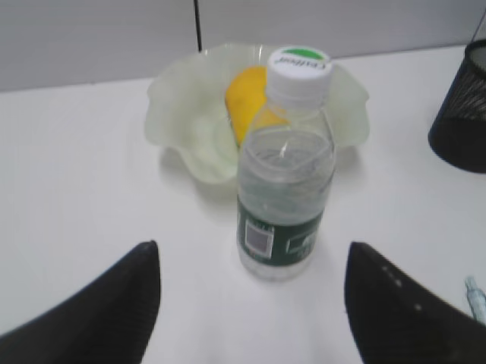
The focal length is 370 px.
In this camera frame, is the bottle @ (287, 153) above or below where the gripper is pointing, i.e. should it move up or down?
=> up
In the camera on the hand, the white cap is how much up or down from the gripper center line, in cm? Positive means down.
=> -5.6
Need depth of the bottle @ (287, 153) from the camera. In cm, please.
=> 20.1
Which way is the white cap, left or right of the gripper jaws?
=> right
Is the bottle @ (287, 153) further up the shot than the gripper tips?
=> yes
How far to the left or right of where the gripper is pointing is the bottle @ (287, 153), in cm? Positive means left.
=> -2.1
